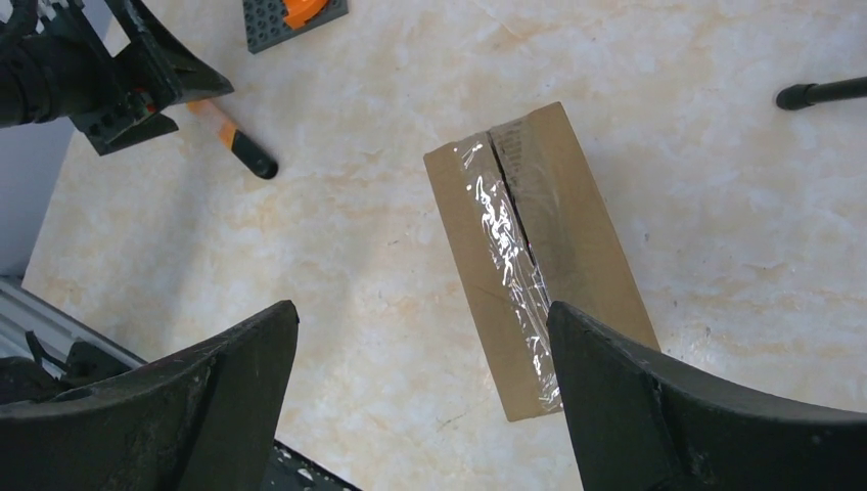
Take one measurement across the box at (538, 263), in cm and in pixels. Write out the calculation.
Real size ≈ 9.6 cm
Endpoints: (464, 292), (615, 234)
Size in the image = √((615 − 464)² + (292 − 234)²) = 162 px
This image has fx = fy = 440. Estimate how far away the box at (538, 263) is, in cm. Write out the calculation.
Distance from the camera = focal length × real size / size in the image = 440 × 9.6 / 162 = 26.1 cm
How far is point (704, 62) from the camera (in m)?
0.358
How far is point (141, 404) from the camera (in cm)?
6.9
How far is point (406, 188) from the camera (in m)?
0.432
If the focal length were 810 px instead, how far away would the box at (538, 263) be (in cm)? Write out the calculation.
Distance from the camera = focal length × real size / size in the image = 810 × 9.6 / 162 = 48.0 cm
